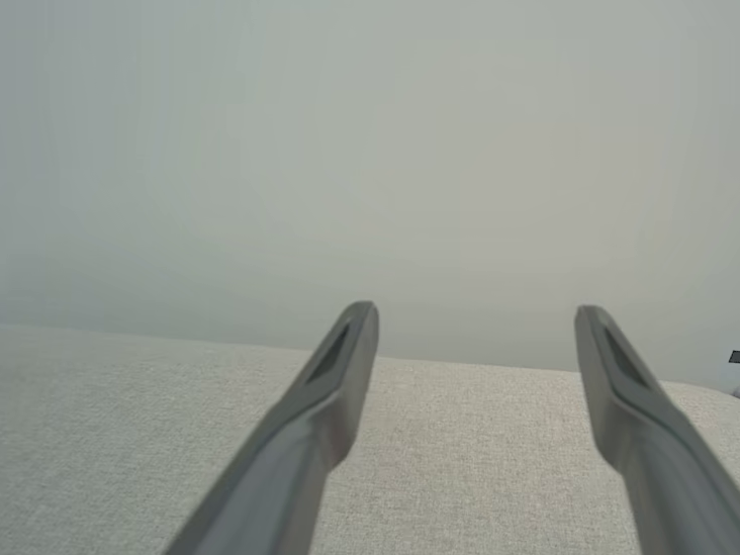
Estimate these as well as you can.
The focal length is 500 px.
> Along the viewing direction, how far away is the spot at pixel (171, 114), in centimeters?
63.4
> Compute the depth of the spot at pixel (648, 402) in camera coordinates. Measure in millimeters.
74
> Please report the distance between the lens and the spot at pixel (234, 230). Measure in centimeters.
68.9
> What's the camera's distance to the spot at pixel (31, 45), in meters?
0.637
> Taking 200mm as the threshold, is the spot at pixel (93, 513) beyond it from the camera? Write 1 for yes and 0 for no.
1
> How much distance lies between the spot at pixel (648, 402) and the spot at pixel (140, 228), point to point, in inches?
29.2
